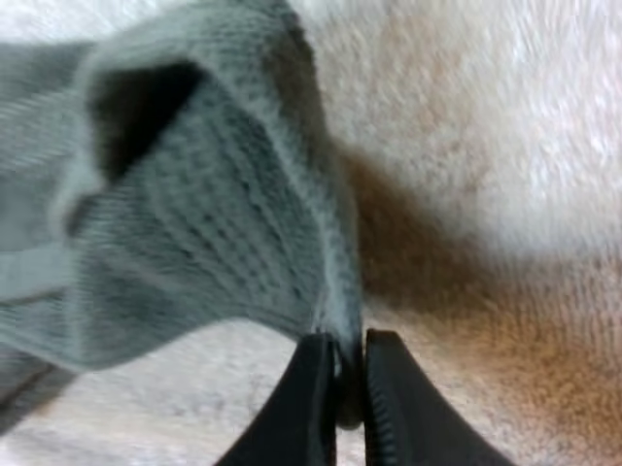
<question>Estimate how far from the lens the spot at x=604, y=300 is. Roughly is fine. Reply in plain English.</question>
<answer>By my estimate, the spot at x=604, y=300 is 16 centimetres from the camera.</answer>
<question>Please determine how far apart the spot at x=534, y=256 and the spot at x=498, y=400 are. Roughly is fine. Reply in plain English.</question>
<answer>The estimated distance from the spot at x=498, y=400 to the spot at x=534, y=256 is 4 centimetres.</answer>
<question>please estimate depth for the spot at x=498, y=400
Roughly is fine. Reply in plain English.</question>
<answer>The spot at x=498, y=400 has a depth from the camera of 17 centimetres.</answer>
